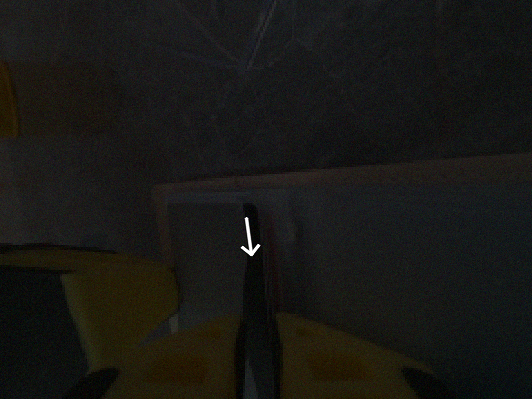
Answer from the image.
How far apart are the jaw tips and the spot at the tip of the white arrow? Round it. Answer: About 2 cm
